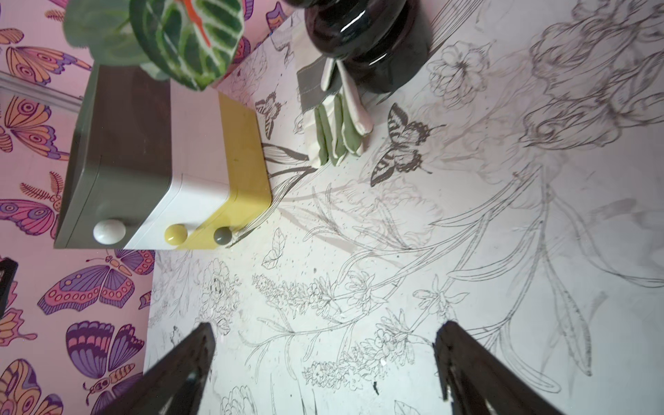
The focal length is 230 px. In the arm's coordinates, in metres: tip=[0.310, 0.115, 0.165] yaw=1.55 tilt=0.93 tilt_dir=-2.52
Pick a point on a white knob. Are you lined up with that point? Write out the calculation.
White knob: at (109, 231)
Going straight down, the gripper lands at: (434, 296)
Error right in the picture ≈ -0.304 m
Error up in the picture ≈ 0.059 m
Picture right, in the arm's axes = (cos(yaw), sin(yaw)) = (cos(1.55), sin(1.55)) = (0.021, 1.000)
Picture up, in the arm's axes = (-sin(yaw), cos(yaw)) = (-1.000, 0.021)
Move = error right · picture right + error up · picture up = -0.304 · (0.021, 1.000) + 0.059 · (-1.000, 0.021) = (-0.065, -0.303) m
Goal = tip + move = (0.310, 0.115) + (-0.065, -0.303) = (0.245, -0.188) m
Length of the move = √((-0.065)² + (-0.303)²) = 0.310 m
Lined up (within 0.02 m)? 0.310 ≥ 0.02, so no
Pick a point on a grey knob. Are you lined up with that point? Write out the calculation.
Grey knob: at (222, 234)
Going straight down, the gripper lands at: (434, 296)
Error right in the picture ≈ -0.311 m
Error up in the picture ≈ 0.069 m
Picture right, in the arm's axes = (cos(yaw), sin(yaw)) = (cos(1.55), sin(1.55)) = (0.021, 1.000)
Picture up, in the arm's axes = (-sin(yaw), cos(yaw)) = (-1.000, 0.021)
Move = error right · picture right + error up · picture up = -0.311 · (0.021, 1.000) + 0.069 · (-1.000, 0.021) = (-0.076, -0.310) m
Goal = tip + move = (0.310, 0.115) + (-0.076, -0.310) = (0.234, -0.195) m
Length of the move = √((-0.076)² + (-0.310)²) = 0.319 m
Lined up (within 0.02 m)? 0.319 ≥ 0.02, so no
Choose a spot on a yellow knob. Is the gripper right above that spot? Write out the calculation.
Yellow knob: at (176, 231)
Going straight down, the gripper lands at: (434, 296)
Error right in the picture ≈ -0.311 m
Error up in the picture ≈ 0.067 m
Picture right, in the arm's axes = (cos(yaw), sin(yaw)) = (cos(1.55), sin(1.55)) = (0.021, 1.000)
Picture up, in the arm's axes = (-sin(yaw), cos(yaw)) = (-1.000, 0.021)
Move = error right · picture right + error up · picture up = -0.311 · (0.021, 1.000) + 0.067 · (-1.000, 0.021) = (-0.074, -0.310) m
Goal = tip + move = (0.310, 0.115) + (-0.074, -0.310) = (0.236, -0.195) m
Length of the move = √((-0.074)² + (-0.310)²) = 0.319 m
Lined up (within 0.02 m)? 0.319 ≥ 0.02, so no
